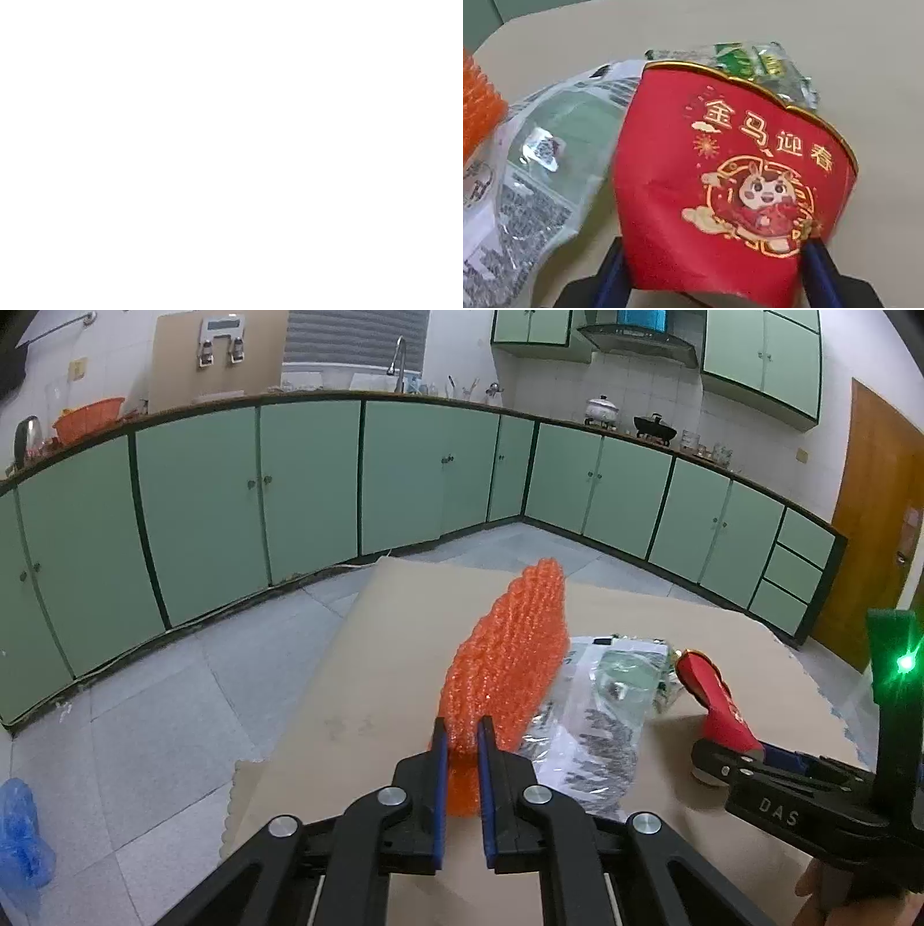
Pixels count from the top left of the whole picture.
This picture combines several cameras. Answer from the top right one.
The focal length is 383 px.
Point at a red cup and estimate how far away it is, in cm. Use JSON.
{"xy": [730, 194], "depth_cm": 11.2}
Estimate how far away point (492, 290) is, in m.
0.13
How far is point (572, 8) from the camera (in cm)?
33.3
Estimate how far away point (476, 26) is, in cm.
105.0
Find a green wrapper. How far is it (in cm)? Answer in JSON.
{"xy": [761, 60], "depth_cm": 19.2}
